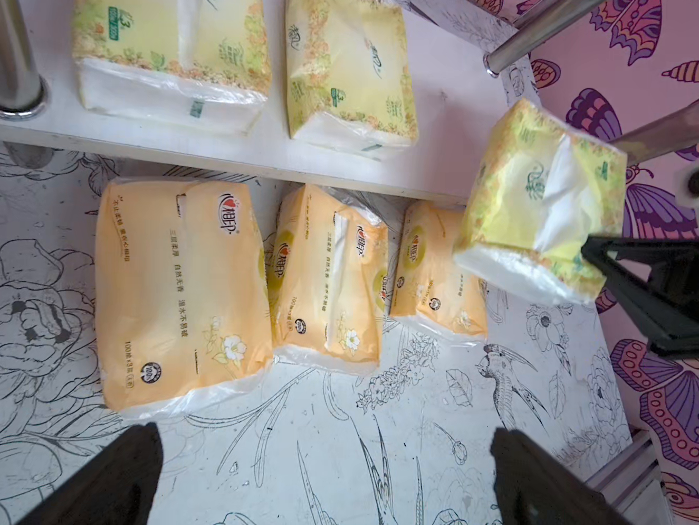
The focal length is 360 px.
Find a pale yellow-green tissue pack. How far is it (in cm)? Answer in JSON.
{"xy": [170, 31], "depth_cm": 18.0}
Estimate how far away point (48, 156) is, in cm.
23.3
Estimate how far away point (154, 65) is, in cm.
17.3
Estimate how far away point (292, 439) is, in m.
0.277
